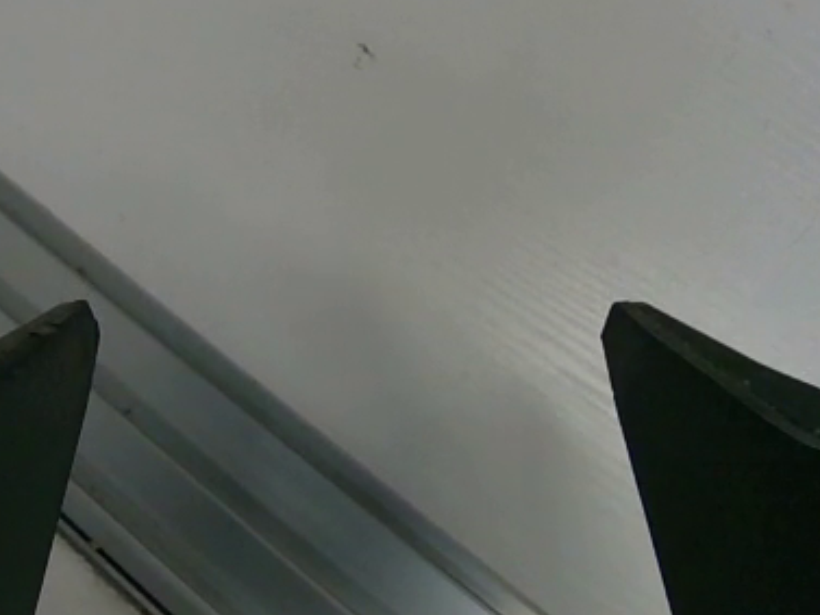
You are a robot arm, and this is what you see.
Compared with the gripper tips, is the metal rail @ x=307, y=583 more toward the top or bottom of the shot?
Bottom.
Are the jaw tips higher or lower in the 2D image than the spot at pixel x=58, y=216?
Lower.
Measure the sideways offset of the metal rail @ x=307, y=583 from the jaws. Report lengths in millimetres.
Left 14 millimetres.
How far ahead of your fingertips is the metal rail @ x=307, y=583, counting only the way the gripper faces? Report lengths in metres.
~0.005 metres.
